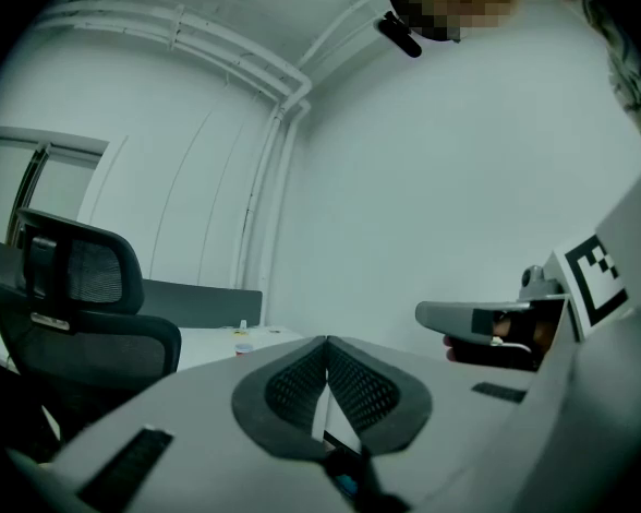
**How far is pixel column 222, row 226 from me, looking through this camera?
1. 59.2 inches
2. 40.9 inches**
2

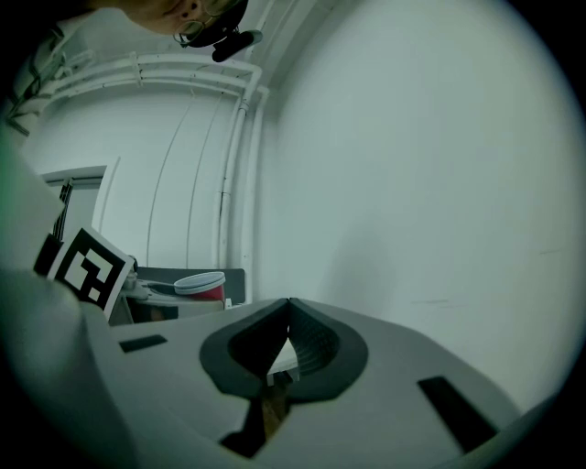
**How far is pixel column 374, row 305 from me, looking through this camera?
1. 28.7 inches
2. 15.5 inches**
2

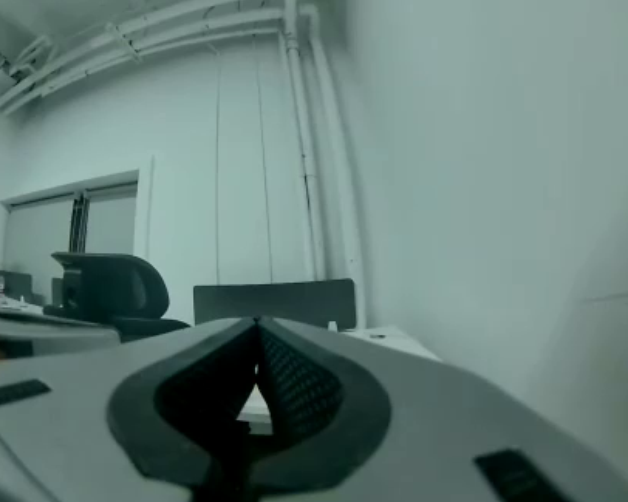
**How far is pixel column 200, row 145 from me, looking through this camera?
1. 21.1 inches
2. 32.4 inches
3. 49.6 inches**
3

